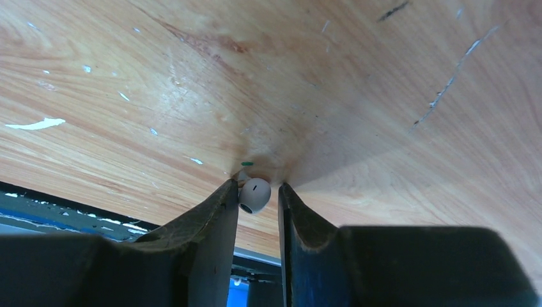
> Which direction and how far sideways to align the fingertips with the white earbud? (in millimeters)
1 millimetre to the left, more or less.
